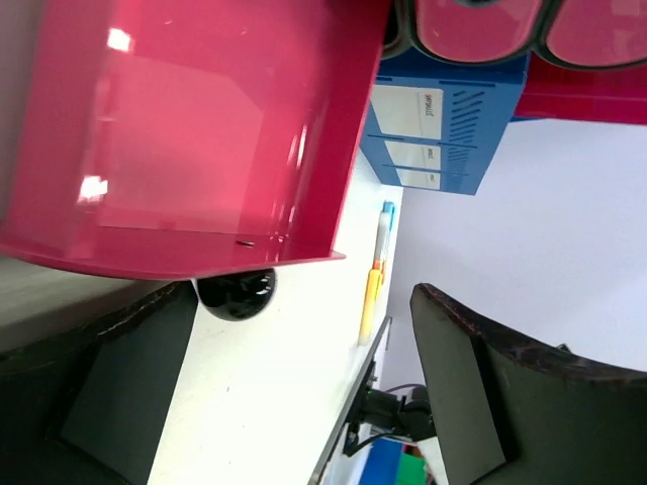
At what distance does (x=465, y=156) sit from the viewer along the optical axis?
366mm

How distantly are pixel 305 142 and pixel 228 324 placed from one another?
10.8cm

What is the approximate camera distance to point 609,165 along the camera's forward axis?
0.751 meters

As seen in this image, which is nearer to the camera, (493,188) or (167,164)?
(167,164)

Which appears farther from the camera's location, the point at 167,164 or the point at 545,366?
the point at 167,164

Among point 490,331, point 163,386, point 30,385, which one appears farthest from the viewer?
point 163,386

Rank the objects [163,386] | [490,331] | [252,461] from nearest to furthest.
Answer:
1. [490,331]
2. [163,386]
3. [252,461]

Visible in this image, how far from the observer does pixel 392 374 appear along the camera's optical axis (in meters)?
1.026

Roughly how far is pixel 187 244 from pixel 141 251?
0.027 metres

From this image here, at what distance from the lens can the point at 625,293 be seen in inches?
31.40

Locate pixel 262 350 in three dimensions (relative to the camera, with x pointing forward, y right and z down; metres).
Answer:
(0.255, -0.034, 0.067)

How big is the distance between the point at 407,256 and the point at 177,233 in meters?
0.820

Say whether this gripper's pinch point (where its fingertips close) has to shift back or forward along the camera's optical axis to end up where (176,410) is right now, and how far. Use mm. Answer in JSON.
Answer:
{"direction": "forward", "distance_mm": 24}

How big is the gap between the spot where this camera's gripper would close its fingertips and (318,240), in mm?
81

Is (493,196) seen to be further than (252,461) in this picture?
Yes

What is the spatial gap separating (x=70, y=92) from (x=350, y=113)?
0.161 meters

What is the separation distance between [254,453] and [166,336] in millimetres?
188

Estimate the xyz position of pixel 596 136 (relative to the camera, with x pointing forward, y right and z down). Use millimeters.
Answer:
(745, 534, -208)

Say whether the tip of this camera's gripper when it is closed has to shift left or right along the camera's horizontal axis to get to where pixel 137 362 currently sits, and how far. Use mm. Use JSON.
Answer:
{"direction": "left", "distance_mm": 42}

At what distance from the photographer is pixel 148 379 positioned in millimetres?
111

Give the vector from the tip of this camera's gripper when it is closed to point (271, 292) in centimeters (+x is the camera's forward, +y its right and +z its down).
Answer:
(0.3, -1.2, 0.1)

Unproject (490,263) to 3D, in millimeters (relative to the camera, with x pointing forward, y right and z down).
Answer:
(868, 384, 37)

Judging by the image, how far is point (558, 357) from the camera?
7.9cm

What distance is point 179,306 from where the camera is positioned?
0.136 metres

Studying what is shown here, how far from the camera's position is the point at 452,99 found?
0.263m

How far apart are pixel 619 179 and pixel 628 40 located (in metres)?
0.733

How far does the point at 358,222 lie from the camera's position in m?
0.463
